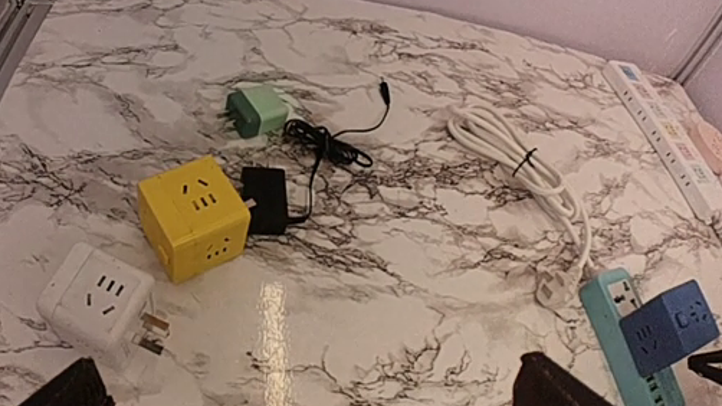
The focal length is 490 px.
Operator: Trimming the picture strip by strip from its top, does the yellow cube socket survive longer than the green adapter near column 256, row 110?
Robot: Yes.
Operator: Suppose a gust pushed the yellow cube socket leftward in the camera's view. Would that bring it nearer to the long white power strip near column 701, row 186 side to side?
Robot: No.
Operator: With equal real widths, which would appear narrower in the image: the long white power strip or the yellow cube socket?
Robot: The long white power strip.
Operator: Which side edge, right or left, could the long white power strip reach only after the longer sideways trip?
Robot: Left.
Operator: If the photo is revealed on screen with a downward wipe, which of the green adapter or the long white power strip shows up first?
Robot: The green adapter.
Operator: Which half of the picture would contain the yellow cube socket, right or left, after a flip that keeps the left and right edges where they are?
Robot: Left.
